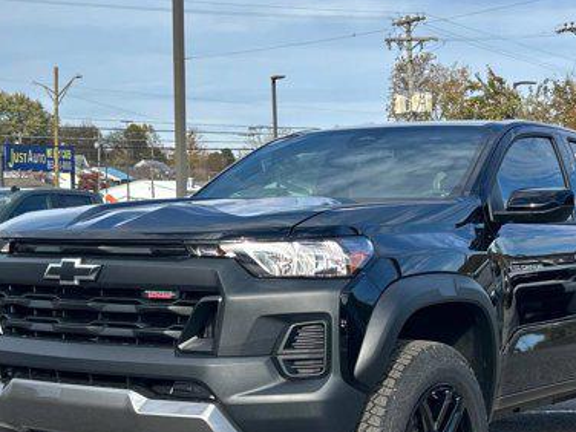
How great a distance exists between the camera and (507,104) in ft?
106

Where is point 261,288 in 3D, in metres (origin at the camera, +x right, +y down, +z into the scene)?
(-0.09, 0.25, 3.94)

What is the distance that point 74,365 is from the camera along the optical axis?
4157mm

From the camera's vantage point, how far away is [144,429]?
13.0 ft

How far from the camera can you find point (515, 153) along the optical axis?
18.0 feet

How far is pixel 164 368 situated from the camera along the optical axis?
393 centimetres

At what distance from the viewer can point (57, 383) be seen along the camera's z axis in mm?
4223

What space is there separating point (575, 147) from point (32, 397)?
10.7ft

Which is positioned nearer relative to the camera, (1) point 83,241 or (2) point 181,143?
(1) point 83,241

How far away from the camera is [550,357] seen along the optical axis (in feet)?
17.3

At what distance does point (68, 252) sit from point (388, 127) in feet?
6.62

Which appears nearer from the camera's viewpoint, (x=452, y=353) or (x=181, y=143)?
(x=452, y=353)

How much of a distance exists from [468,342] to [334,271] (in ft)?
3.38

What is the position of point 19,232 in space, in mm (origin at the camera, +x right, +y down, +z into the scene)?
(-1053, 64, 4577)

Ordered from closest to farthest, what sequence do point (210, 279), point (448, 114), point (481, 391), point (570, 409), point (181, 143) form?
point (210, 279), point (481, 391), point (570, 409), point (181, 143), point (448, 114)

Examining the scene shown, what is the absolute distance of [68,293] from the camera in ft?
14.2

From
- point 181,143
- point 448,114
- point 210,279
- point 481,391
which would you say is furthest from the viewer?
point 448,114

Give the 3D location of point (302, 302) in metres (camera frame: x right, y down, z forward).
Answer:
(0.05, 0.29, 3.91)

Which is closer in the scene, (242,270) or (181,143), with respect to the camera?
(242,270)

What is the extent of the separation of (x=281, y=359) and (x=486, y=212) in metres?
1.42

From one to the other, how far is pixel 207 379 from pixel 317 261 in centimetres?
56

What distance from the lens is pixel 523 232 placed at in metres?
5.08

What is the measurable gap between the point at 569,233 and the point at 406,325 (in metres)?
1.43
